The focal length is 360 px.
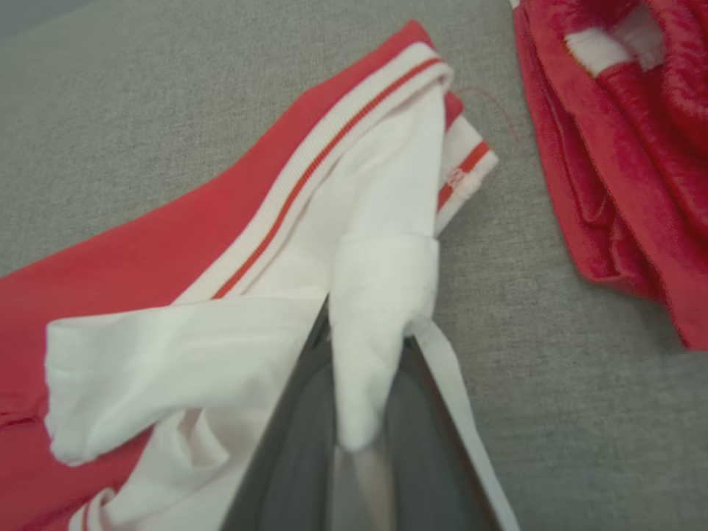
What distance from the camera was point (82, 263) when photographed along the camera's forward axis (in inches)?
5.64

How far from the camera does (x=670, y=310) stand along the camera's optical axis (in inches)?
3.55

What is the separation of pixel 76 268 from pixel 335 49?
14.7 cm

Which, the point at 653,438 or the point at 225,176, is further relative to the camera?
the point at 225,176

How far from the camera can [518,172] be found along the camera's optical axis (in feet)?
0.416

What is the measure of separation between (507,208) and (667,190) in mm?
43

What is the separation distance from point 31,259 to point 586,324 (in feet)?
0.737

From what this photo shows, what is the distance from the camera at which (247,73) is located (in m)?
0.172

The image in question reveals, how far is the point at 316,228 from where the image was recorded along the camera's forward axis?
0.375 feet

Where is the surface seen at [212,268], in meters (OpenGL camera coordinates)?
(-0.050, -0.001, -0.128)

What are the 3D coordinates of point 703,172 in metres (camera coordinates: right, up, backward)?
(0.096, 0.026, -0.098)

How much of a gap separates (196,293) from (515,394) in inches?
4.24

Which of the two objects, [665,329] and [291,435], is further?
[665,329]

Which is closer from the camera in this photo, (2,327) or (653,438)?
(653,438)

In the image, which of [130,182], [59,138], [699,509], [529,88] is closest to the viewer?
[699,509]

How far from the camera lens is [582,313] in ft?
0.358

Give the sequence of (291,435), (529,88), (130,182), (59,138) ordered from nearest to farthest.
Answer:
(291,435), (529,88), (130,182), (59,138)

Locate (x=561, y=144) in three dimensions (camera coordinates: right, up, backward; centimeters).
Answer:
(6.9, 4.1, -12.1)

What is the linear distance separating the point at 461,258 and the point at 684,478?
0.083m

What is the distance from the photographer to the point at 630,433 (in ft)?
0.323

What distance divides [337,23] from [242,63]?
1.97 inches

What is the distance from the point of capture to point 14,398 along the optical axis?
13.1cm

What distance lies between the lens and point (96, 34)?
227 millimetres
